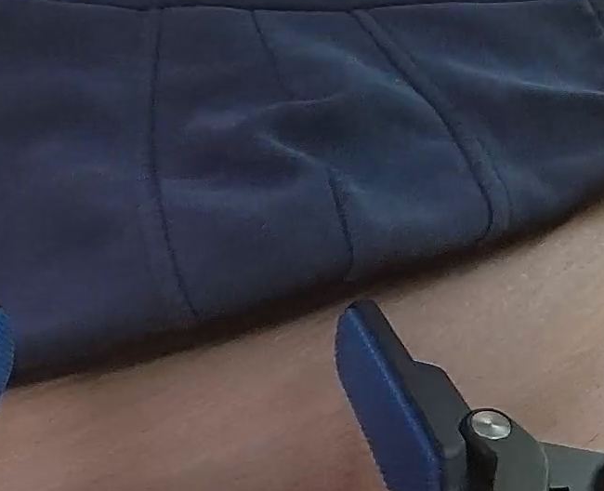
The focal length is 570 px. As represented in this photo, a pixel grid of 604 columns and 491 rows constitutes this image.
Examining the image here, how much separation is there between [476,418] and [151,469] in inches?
3.05

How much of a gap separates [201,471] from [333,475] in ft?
0.10

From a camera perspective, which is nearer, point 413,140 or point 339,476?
point 339,476

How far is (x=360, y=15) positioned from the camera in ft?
0.57

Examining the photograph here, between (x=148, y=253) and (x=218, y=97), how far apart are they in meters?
0.05

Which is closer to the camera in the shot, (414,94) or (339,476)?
(339,476)

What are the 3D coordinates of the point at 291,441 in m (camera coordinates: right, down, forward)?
(-0.001, 0.046, 0.129)

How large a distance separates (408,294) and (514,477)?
0.08m

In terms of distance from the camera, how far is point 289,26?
17.0 cm

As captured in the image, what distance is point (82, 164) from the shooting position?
146mm

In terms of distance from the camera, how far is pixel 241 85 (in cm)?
15.9

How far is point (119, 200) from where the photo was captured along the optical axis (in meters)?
0.14

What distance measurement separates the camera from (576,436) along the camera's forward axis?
126mm

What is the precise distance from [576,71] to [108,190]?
0.494 feet

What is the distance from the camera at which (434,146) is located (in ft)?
0.50

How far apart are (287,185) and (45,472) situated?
3.68 inches

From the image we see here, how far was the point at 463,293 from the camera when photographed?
14.5 centimetres

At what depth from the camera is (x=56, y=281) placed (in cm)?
13.4

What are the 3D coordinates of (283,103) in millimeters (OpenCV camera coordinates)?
(-5, -39, 154)

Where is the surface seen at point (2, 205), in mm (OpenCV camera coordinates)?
(-82, -9, 142)
